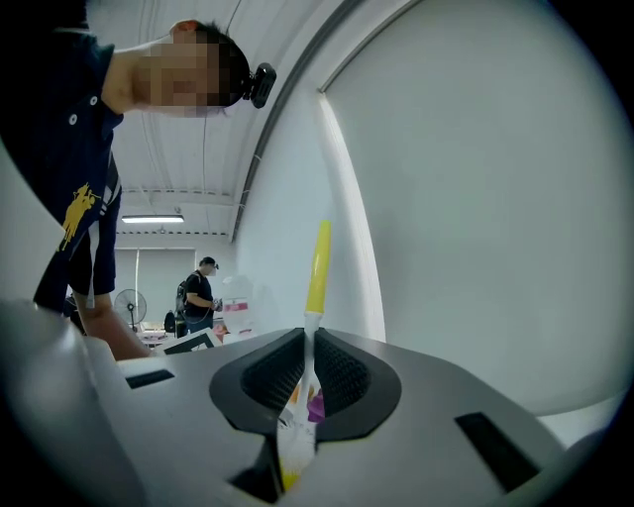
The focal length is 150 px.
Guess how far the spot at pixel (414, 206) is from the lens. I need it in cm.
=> Approximately 33.7 centimetres.
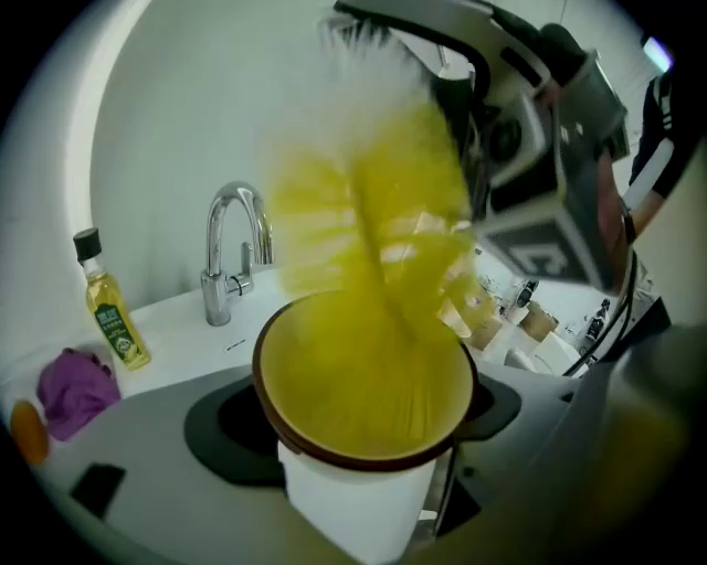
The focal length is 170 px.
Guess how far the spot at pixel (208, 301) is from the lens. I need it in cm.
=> Approximately 23.9 centimetres.
